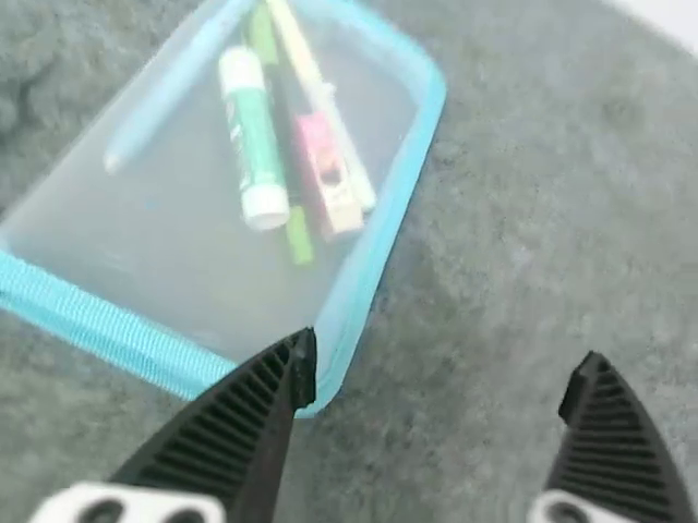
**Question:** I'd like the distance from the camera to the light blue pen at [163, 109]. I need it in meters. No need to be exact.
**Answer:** ~0.22 meters

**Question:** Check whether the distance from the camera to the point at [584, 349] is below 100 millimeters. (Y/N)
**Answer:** N

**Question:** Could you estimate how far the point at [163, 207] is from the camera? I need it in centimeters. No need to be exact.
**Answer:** ~20 centimeters

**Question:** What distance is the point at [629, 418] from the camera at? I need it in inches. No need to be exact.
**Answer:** ~4 inches

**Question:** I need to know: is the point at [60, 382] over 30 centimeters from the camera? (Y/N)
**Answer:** N

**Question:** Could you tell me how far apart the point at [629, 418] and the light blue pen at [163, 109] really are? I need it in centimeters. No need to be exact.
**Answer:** ~21 centimeters

